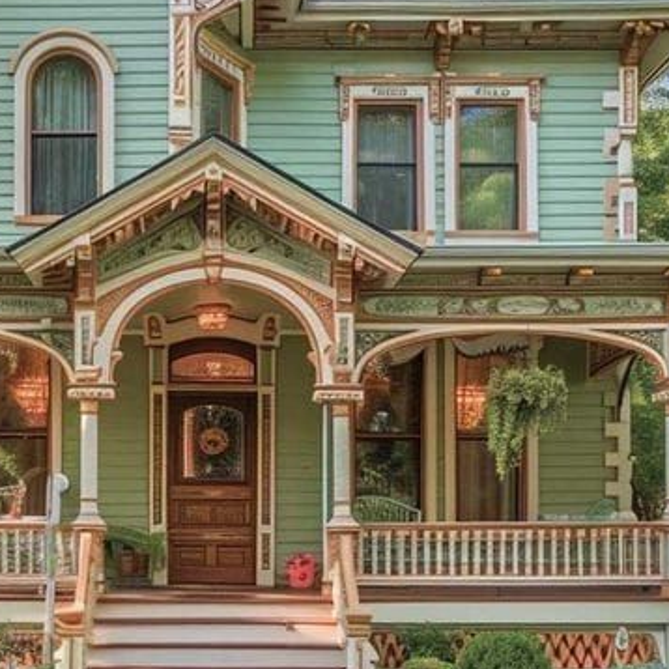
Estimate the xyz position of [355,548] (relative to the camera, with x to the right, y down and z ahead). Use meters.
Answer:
(0.18, 1.98, 11.63)

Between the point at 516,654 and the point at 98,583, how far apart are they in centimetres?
389

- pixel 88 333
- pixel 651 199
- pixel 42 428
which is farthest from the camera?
pixel 651 199

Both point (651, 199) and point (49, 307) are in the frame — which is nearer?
point (49, 307)

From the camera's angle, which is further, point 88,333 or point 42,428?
point 42,428

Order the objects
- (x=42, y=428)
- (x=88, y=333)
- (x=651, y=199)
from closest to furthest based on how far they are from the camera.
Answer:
(x=88, y=333) → (x=42, y=428) → (x=651, y=199)

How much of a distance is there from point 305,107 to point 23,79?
3337mm

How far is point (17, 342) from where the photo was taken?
11879mm

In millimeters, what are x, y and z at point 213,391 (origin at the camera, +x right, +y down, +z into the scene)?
(-1343, 626, 13454)

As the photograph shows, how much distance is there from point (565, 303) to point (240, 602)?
4367 mm

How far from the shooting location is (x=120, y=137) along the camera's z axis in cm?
1265

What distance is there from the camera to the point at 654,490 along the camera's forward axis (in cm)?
1943

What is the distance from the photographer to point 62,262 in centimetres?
1104

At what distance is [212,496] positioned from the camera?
13533 millimetres

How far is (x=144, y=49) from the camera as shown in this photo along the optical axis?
12.7 meters

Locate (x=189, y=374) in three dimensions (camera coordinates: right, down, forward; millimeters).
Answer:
(-1615, 444, 13445)

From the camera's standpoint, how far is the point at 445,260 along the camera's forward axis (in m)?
11.7

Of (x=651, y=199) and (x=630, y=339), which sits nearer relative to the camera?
(x=630, y=339)

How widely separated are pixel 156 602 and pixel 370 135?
5825mm

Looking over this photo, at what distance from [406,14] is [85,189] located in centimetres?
412

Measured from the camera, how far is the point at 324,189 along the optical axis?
45.8 ft

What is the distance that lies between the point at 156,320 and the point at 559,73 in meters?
5.53

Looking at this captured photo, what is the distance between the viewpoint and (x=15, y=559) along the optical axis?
11709mm
